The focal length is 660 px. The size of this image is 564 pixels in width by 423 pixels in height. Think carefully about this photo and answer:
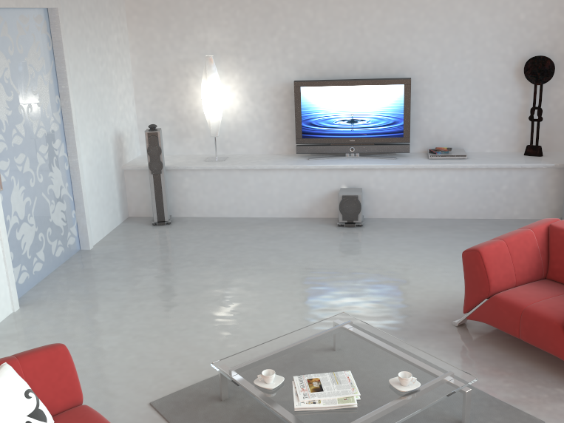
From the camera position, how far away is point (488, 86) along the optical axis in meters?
7.64

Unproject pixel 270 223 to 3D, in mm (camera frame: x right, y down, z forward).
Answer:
(-129, 142, 7631)

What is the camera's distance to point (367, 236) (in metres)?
7.08

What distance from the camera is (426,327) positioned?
16.4 feet

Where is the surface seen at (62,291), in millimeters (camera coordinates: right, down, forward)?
(-1992, 728, 5958)

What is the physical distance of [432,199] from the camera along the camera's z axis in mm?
7513

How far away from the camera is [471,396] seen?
13.4 ft

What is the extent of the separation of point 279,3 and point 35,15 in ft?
9.30

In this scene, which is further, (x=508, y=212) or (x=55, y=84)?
(x=508, y=212)

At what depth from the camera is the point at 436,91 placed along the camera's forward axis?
7732 mm

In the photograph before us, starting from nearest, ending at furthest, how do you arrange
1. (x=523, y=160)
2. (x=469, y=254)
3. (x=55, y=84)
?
(x=469, y=254) → (x=55, y=84) → (x=523, y=160)

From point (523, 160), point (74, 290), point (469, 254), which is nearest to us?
point (469, 254)

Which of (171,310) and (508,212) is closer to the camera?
(171,310)

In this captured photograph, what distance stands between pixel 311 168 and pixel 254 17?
6.38 ft

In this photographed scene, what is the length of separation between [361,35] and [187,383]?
4856 millimetres

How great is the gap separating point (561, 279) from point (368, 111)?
3489mm

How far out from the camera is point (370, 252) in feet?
21.7

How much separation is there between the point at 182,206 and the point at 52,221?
74.3 inches

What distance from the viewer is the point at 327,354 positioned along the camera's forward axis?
409cm

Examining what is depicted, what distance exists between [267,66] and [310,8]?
0.84 m

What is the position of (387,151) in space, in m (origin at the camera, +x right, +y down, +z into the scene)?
(1.26, -0.71, 7.79)

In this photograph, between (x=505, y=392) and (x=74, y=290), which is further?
(x=74, y=290)

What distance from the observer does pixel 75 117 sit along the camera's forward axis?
6666 mm
